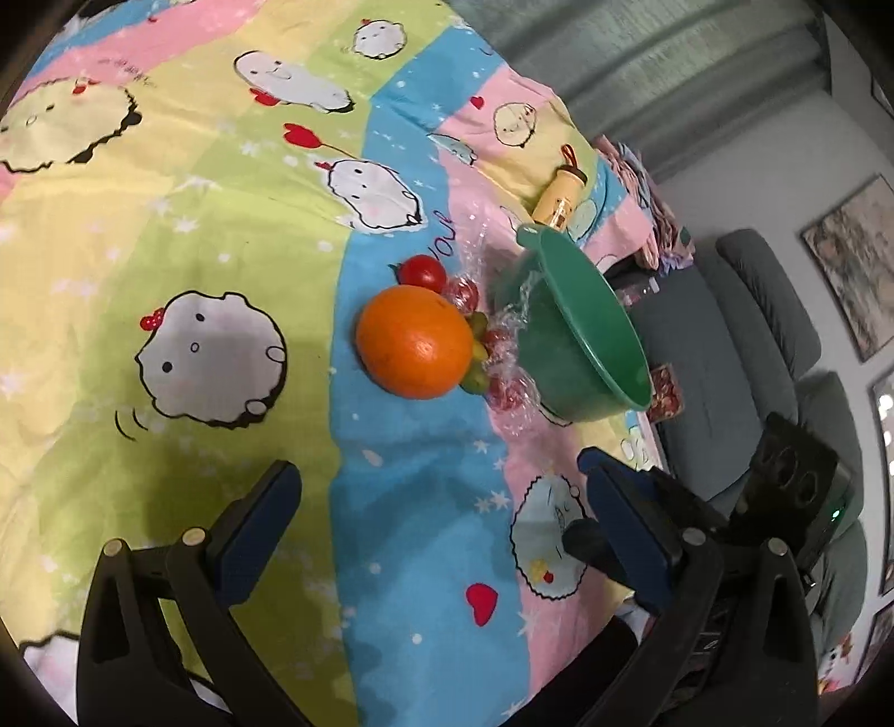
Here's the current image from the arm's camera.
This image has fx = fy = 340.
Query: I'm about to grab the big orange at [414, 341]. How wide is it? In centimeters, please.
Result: Something like 6.2 cm.
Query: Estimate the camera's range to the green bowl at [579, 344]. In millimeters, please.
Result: I'd estimate 242 mm.
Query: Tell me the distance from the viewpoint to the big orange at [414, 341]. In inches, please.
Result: Close to 6.5 in.
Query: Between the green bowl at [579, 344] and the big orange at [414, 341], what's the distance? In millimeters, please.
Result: About 138 mm apart.
